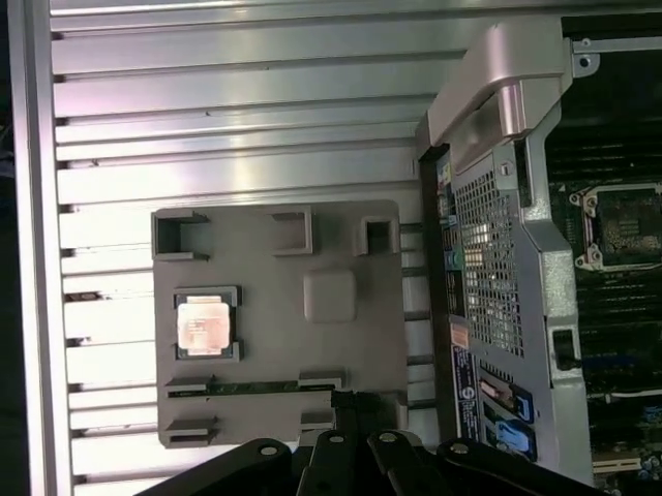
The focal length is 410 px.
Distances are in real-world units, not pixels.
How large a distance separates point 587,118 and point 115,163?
16.27 inches

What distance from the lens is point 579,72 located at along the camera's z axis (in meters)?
0.21

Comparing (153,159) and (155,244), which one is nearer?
(155,244)

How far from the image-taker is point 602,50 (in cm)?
20.8

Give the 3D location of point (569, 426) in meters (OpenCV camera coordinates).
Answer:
(0.118, 0.084, 0.198)

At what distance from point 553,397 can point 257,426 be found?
0.807 feet

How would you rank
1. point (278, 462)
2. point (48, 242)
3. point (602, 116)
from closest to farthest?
point (278, 462) < point (602, 116) < point (48, 242)

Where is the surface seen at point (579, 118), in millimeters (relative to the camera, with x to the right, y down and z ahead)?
(211, -115, 342)

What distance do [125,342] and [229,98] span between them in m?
0.24

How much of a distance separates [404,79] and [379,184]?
0.332 feet

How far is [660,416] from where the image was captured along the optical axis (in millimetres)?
351

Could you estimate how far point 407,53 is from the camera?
37.7cm

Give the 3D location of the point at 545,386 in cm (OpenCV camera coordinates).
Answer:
(10.9, 6.7, 20.5)

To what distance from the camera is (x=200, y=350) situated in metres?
0.34

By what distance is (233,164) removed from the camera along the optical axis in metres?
0.37

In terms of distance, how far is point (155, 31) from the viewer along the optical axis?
0.37m

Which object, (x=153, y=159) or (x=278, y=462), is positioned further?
(x=153, y=159)

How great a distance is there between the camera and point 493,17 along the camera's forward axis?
38.2 cm

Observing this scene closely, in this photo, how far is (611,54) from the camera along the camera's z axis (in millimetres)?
212

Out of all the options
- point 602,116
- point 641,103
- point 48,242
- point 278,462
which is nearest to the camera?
point 278,462

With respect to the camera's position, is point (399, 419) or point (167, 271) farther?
point (167, 271)

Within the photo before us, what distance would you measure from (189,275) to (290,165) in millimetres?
132
